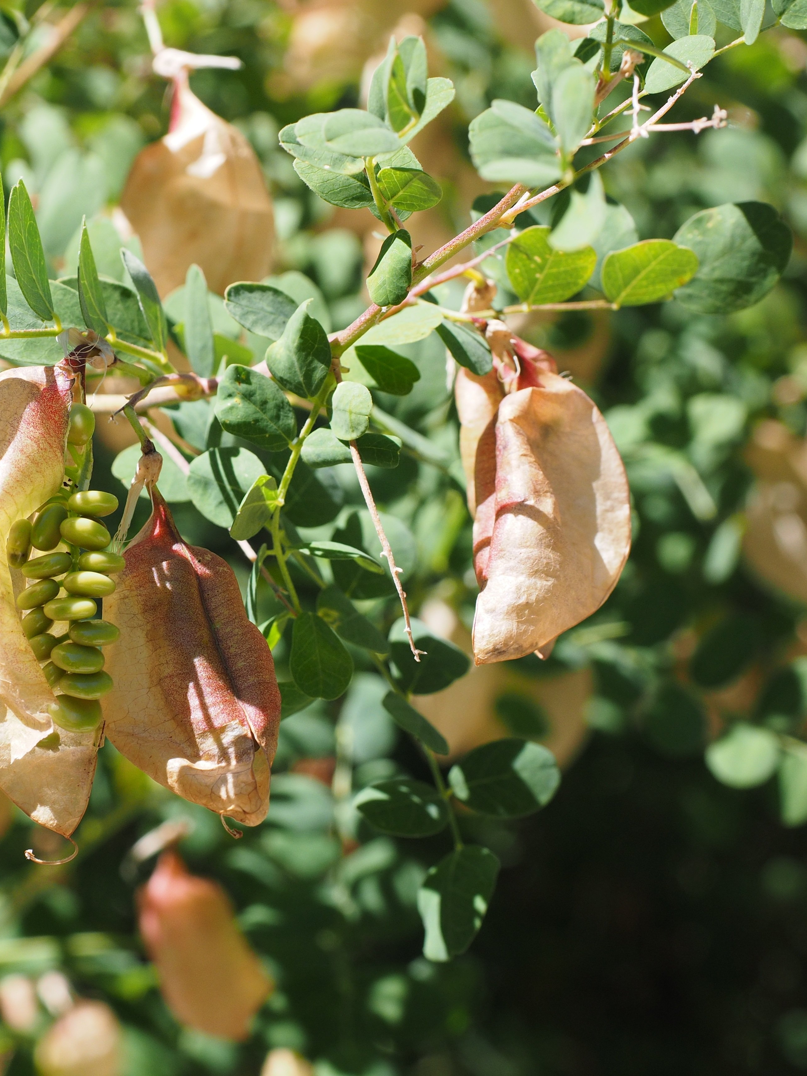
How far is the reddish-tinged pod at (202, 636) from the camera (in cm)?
32.6
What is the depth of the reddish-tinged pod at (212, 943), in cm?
45.4
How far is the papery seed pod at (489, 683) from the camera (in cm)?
45.3
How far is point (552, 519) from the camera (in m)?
0.331
